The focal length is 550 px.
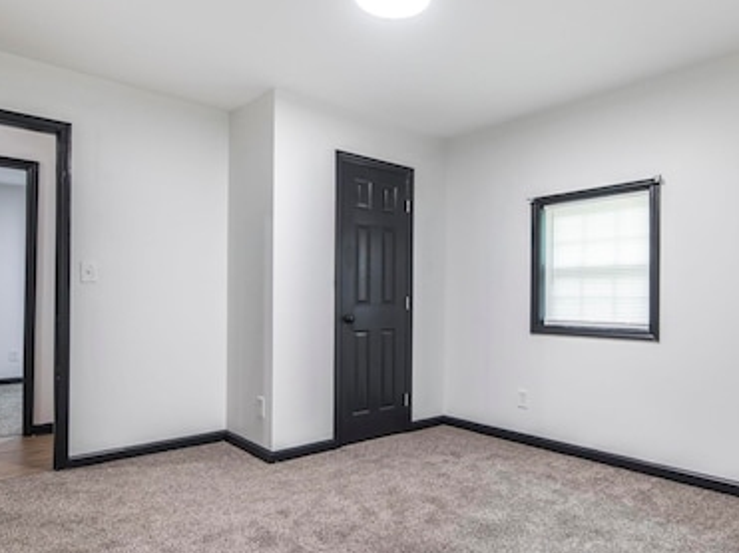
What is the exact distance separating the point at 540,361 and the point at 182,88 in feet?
10.4

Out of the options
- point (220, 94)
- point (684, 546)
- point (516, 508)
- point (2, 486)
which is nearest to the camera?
point (684, 546)

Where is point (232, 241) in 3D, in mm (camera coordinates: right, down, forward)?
(-1010, -256, 4247)

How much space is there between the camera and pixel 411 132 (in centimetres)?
460

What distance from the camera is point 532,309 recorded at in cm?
402

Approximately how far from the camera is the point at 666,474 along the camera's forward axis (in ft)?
10.2

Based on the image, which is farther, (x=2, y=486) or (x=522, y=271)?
(x=522, y=271)

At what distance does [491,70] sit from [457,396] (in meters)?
2.66

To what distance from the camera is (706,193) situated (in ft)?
10.0

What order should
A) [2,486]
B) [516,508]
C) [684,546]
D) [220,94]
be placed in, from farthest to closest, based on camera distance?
[220,94]
[2,486]
[516,508]
[684,546]

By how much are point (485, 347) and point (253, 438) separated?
1.92m

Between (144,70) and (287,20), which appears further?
(144,70)

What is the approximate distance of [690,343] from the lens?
3.08 meters

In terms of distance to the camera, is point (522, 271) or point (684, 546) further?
point (522, 271)

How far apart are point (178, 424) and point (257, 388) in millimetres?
671

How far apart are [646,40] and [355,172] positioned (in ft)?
7.00

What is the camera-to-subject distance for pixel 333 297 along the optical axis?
404 centimetres

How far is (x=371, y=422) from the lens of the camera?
4.19 m

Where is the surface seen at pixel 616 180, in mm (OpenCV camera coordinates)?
(1660, -642, 3508)

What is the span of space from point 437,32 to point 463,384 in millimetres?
2823

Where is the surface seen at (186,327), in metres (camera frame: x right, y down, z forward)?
(-1.30, 0.38, 4.10)

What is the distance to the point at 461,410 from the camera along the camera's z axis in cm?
459

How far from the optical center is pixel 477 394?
446cm
